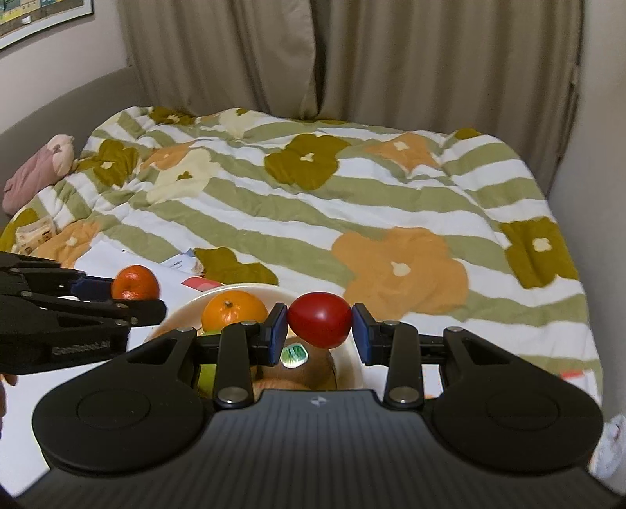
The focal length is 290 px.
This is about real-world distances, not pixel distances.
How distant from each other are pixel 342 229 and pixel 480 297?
0.329m

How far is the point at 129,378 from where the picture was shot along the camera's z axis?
5.4 cm

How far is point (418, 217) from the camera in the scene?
0.632m

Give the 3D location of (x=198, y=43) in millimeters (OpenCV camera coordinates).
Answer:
(-553, -932, 1053)

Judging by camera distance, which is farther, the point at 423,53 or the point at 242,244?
the point at 423,53

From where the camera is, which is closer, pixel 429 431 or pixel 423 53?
pixel 429 431

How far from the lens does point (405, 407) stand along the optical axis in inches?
2.14

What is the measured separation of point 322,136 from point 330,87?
294 millimetres

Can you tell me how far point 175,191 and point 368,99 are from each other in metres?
0.798

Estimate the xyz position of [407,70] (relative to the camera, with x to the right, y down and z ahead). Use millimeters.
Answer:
(342, -650, 933)

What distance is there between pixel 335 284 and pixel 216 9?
3.994ft

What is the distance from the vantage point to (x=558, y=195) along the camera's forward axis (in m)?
0.861

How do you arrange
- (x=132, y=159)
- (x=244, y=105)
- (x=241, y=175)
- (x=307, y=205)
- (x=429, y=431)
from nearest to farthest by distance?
(x=429, y=431), (x=307, y=205), (x=241, y=175), (x=132, y=159), (x=244, y=105)

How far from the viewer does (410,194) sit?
66.8cm

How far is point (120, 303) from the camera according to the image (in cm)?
14.1

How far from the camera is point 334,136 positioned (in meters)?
0.868

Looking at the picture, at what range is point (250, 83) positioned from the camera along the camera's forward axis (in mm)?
1130

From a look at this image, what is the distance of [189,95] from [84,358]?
155.4cm

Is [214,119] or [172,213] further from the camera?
[214,119]

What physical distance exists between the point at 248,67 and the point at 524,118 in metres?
1.179

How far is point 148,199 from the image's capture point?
2.609 ft

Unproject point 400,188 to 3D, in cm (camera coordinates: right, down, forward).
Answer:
(20.1, -12.9, 68.0)

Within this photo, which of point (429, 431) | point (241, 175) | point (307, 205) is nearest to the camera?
point (429, 431)
